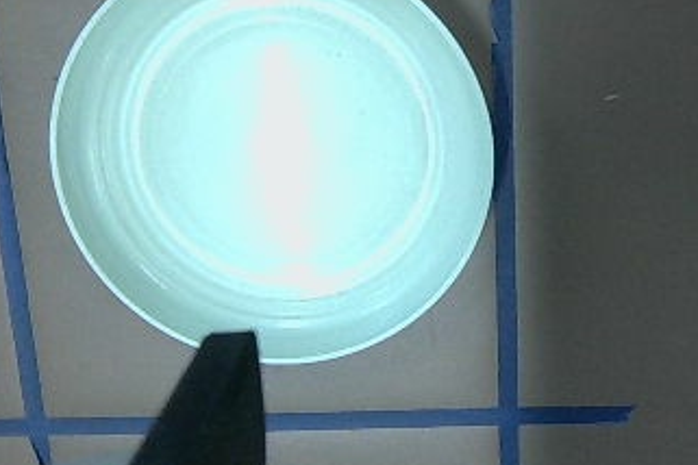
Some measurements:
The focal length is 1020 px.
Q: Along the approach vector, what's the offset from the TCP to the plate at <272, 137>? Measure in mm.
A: 305
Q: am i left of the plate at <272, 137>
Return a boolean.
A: False
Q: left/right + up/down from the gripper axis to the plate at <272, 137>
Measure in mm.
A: left: 119, down: 37
